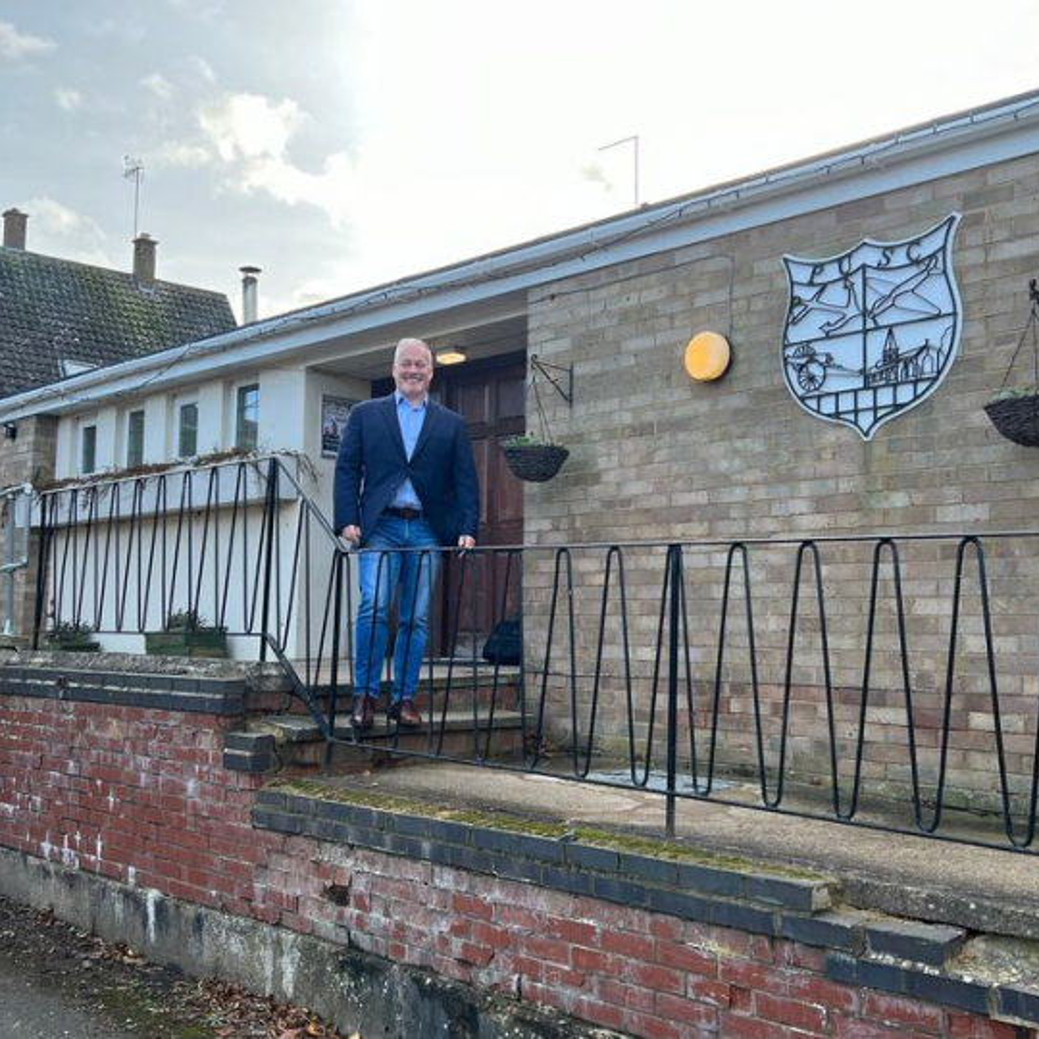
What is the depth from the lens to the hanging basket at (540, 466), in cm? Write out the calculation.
Opposite edges: (502, 456), (569, 456)
True span parallel to the image plane ≈ 38.1 cm
Span in pixels = 569 - 502 = 67 px
Focal length ≈ 1130 px
Depth = focal length * true span / span in pixels = 1130 * 38.1 / 67 = 642.6 cm
